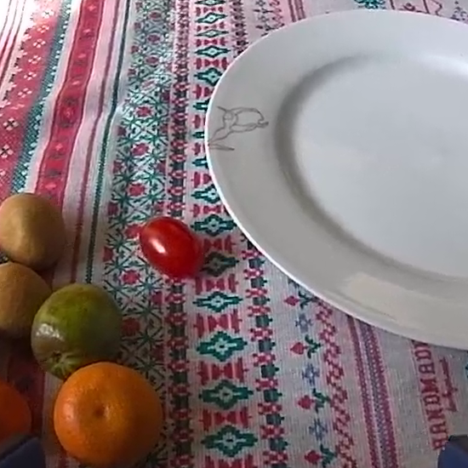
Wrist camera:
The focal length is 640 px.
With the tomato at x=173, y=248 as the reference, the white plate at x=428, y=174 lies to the right in the picture.
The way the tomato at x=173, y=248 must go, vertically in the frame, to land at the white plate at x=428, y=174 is up.
